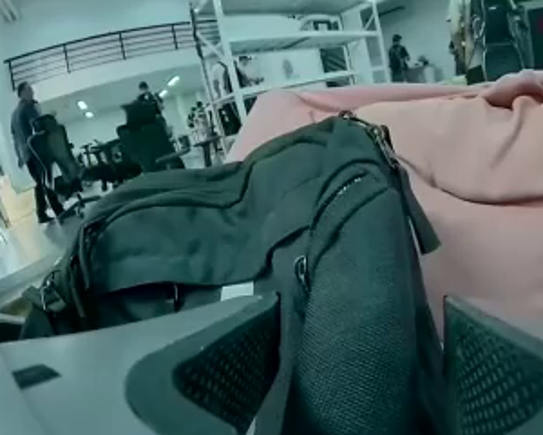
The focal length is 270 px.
please estimate depth for point (x=491, y=283)
A rough figure will do. 6 inches
please estimate depth for point (x=538, y=113)
A rough figure will do. 5 inches
please estimate depth for point (x=500, y=289)
A rough figure will do. 6 inches
please estimate depth for point (x=511, y=296)
A rough figure will do. 6 inches
please estimate depth for point (x=276, y=38)
A rough figure will do. 84 inches
